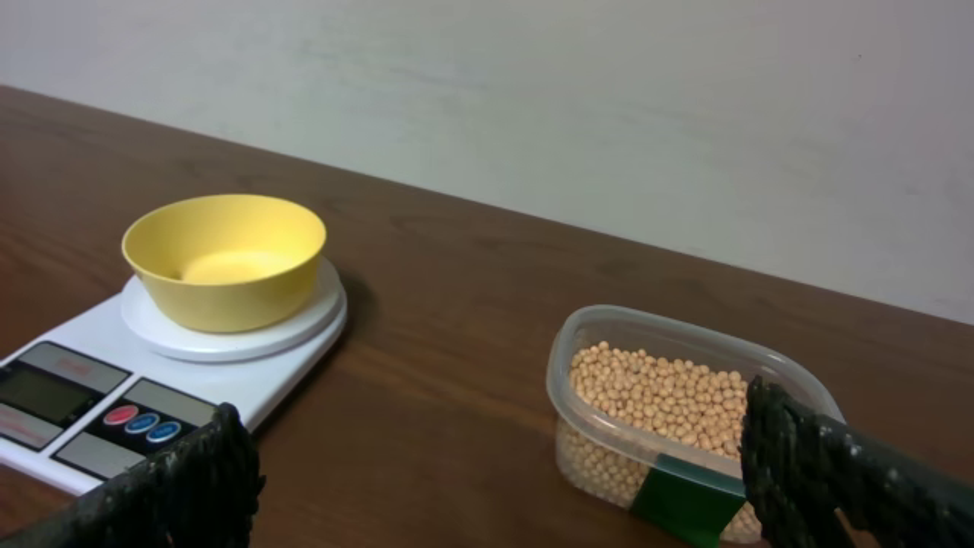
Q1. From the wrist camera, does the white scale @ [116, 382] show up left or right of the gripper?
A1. My answer: left.

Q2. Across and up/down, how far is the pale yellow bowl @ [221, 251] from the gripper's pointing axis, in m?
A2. Aligning the claw with the pale yellow bowl @ [221, 251] in the gripper frame takes 0.194 metres left and 0.066 metres down.

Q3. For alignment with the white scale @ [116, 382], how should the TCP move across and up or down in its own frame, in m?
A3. The alignment correction needed for the white scale @ [116, 382] in the gripper's own frame is 0.212 metres left and 0.104 metres down.

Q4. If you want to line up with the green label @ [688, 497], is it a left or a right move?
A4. right

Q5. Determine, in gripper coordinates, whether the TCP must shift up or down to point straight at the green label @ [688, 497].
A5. To aim directly at the green label @ [688, 497], the end effector must shift, in its own frame, down.

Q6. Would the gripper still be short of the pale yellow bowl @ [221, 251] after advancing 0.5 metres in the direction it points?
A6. no

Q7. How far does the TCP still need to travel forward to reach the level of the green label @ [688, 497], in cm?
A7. 9.9 centimetres forward.

